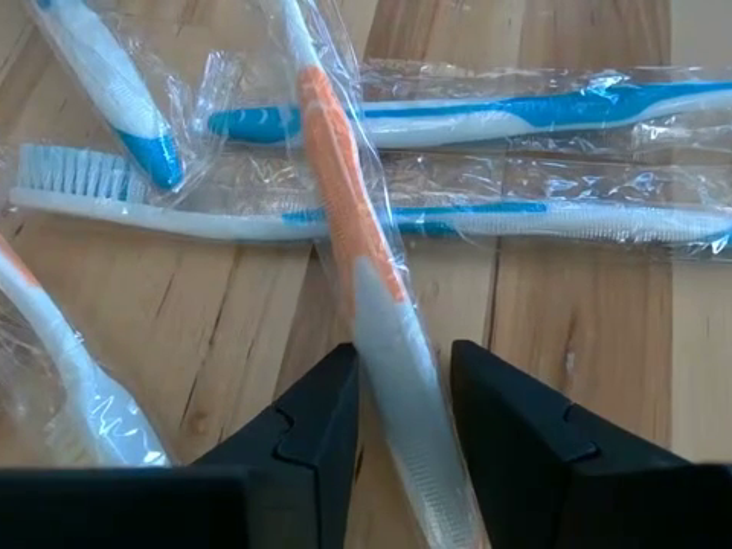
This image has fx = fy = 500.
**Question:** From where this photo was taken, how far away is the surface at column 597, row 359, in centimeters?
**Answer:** Looks like 11.2 cm.

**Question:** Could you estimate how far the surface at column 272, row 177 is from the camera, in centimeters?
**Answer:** Around 12.2 cm.

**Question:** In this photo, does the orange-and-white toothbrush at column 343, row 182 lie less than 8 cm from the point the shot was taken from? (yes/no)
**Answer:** No.

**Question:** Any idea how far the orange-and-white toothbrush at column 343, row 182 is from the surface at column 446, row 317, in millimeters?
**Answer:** Around 39 mm, point to point.

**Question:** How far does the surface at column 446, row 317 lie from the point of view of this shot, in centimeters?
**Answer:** It's roughly 11.5 cm from the lens.

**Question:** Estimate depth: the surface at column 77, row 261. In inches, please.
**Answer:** 4.6 in from the camera.

